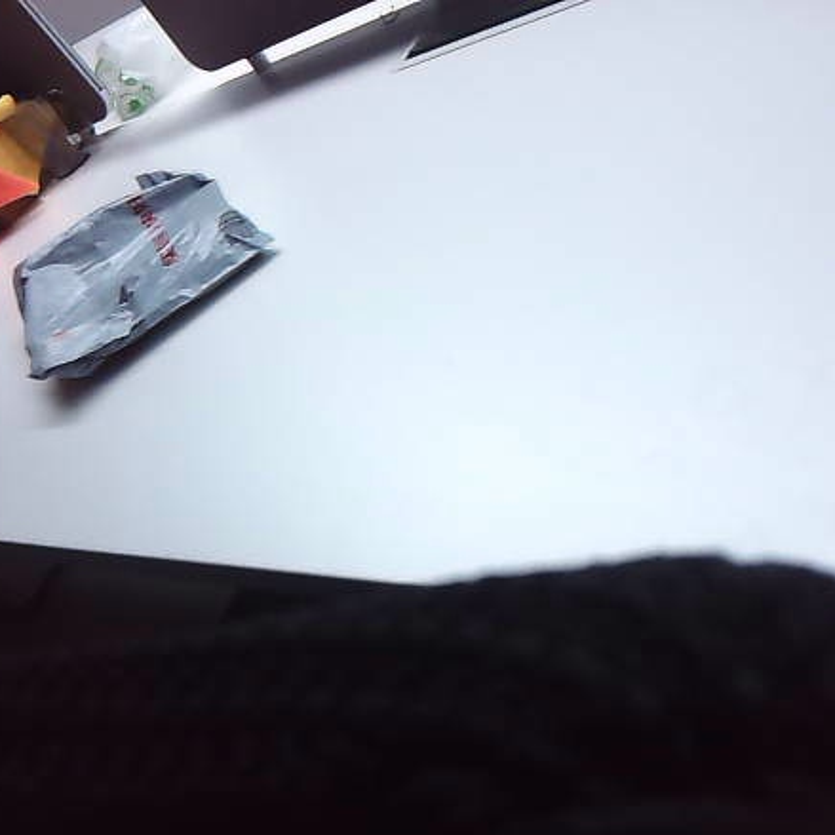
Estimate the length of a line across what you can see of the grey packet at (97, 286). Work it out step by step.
Physical span ≈ 21.9 cm
Edge pixels: (23, 336), (228, 200)
Span in the image = √((228 - 23)² + (336 - 200)²) = 246 px
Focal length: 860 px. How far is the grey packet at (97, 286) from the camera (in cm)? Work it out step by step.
Distance = focal length × physical span / span in the image = 860 × 21.9 / 246 = 76.6 cm
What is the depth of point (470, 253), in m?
0.576
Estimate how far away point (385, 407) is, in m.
0.503
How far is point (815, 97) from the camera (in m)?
0.502
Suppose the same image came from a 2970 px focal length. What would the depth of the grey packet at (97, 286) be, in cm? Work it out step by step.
Distance = focal length × physical span / span in the image = 2970 × 21.9 / 246 = 264.4 cm
